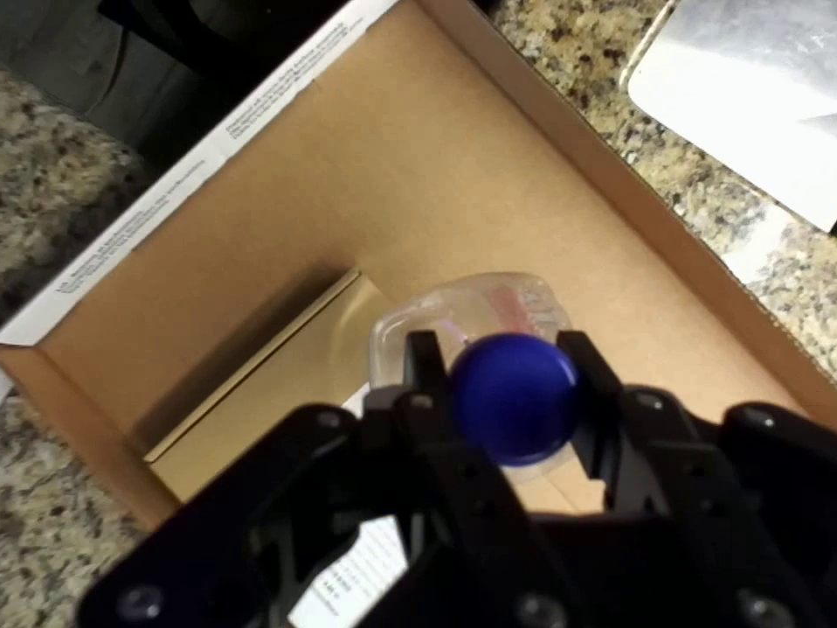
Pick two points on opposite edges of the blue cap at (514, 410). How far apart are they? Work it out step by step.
True size: about 3.0 cm
Endpoints: (514, 333), (514, 465)
Size in pixels = 465 - 333 = 132 px
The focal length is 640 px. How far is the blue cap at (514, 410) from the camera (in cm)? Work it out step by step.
Distance = focal length * true size / size in pixels = 640 * 3.0 / 132 = 14.5 cm
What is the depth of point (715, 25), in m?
0.555
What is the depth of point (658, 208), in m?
0.357
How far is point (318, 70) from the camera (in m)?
0.379
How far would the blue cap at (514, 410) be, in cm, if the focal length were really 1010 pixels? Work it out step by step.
Distance = focal length * true size / size in pixels = 1010 * 3.0 / 132 = 23.0 cm
